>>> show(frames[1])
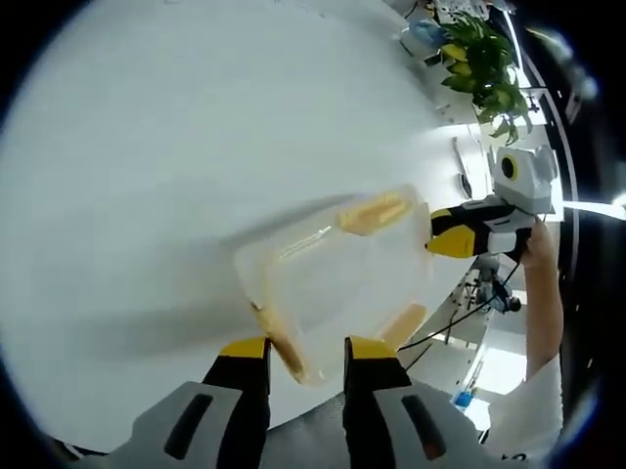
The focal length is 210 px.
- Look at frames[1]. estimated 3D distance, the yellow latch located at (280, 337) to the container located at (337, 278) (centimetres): 11
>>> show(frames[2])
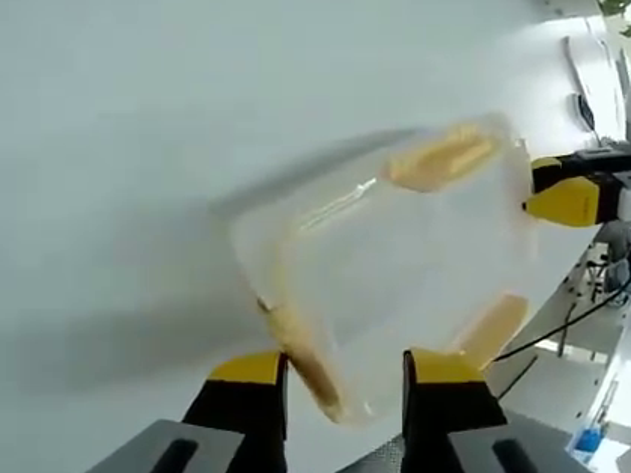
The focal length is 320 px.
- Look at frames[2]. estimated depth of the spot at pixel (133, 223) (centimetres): 14
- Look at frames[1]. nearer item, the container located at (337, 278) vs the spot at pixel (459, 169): container located at (337, 278)
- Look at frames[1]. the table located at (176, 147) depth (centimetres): 12
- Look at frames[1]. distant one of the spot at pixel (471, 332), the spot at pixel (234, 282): spot at pixel (471, 332)
